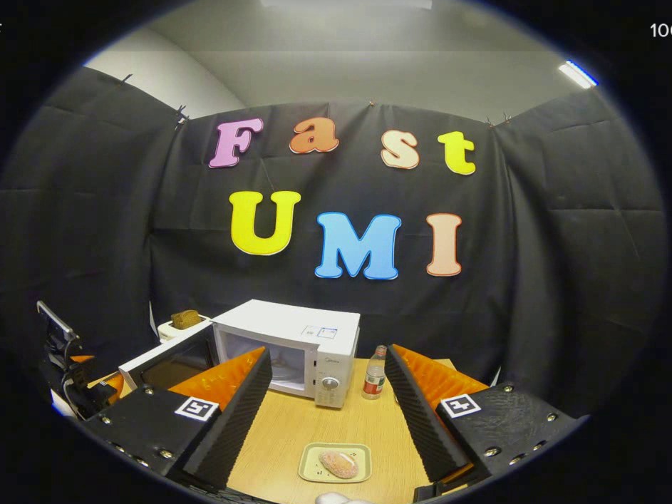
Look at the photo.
Input: Depth to the spot at (397, 120), please. [cm] Reply in plain English.
Output: It's 92.5 cm away.
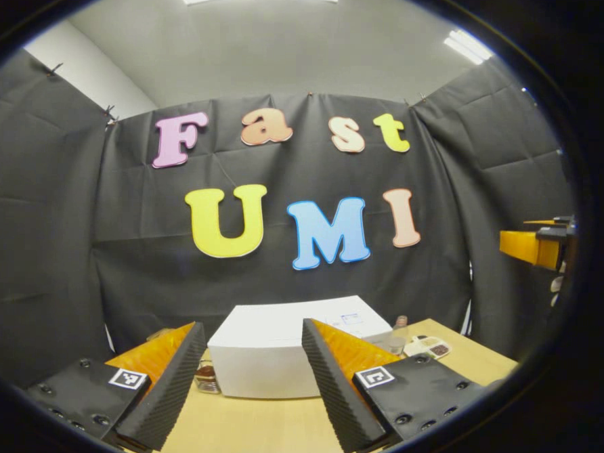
Input: Depth to the spot at (227, 309), please. [cm] Reply in plain English.
Output: It's 79.0 cm away.
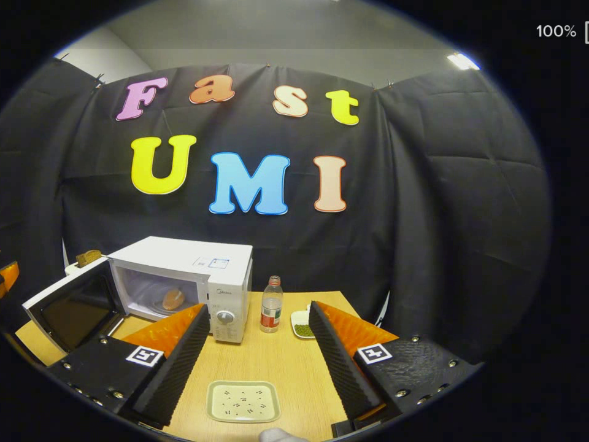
Input: Depth to the spot at (96, 184), please. [cm] Reply in plain English.
Output: It's 58.9 cm away.
